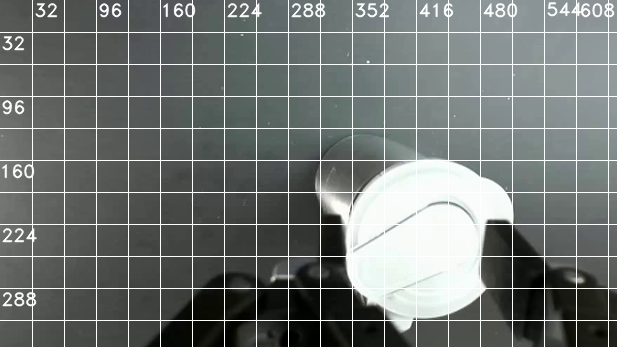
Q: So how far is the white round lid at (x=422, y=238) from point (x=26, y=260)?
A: Straight line: 40.9 cm.
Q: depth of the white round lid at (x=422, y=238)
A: About 26.5 cm.
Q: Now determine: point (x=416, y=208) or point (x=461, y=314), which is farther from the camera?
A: It's point (x=461, y=314).
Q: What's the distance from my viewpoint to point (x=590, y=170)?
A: It's 51.6 cm away.
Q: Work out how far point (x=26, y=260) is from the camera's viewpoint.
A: The depth is 50.0 cm.
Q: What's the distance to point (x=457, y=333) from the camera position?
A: Estimated at 53.3 cm.
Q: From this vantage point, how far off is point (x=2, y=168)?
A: 48.8 cm, roughly.
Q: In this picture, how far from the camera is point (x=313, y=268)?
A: I'd say 12.6 cm.
